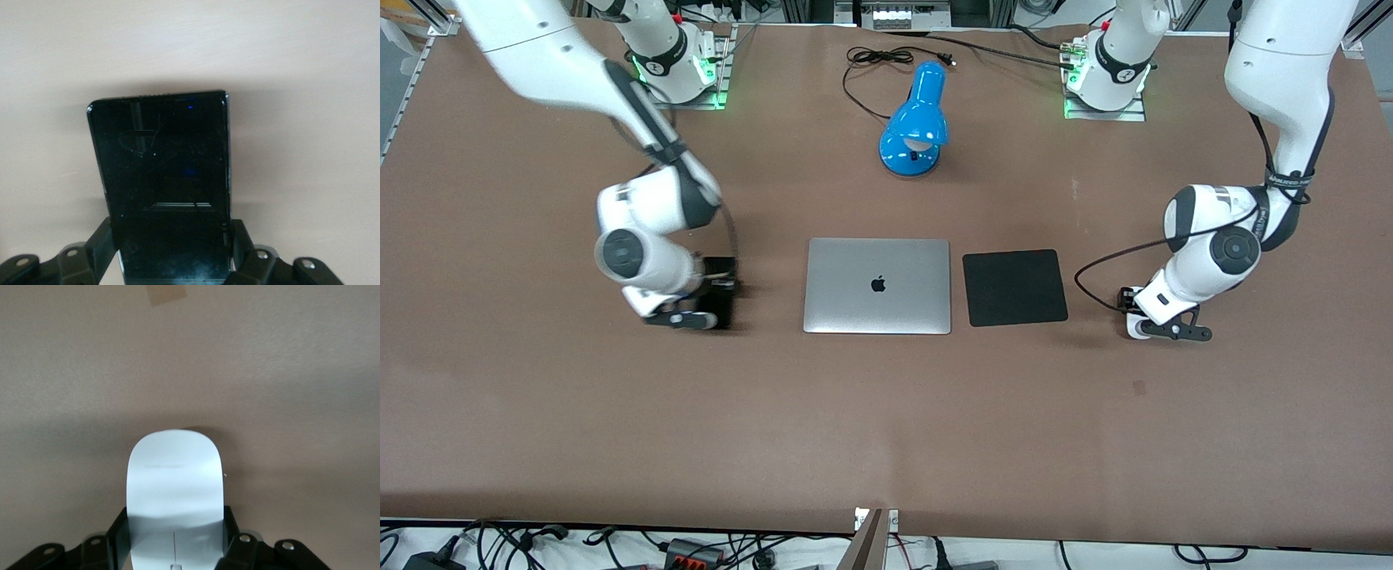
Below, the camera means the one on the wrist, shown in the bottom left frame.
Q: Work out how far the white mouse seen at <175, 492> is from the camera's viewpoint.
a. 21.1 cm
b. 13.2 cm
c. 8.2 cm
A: b
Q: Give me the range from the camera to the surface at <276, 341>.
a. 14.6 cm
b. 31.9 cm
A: a
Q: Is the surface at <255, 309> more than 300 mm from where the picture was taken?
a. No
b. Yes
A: a
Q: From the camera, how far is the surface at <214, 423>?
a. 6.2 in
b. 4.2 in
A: a
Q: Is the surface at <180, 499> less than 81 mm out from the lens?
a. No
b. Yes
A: a
